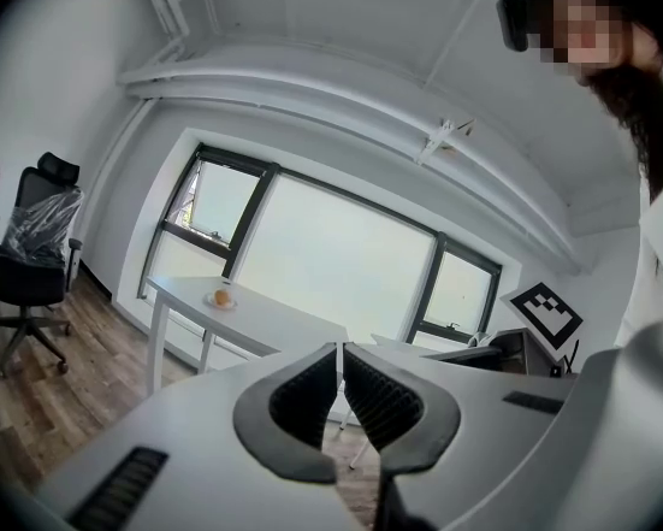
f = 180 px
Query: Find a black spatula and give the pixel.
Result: There isn't a black spatula in this view.
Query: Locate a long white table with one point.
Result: [272, 329]
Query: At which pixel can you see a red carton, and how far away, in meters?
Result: There isn't a red carton in this view.
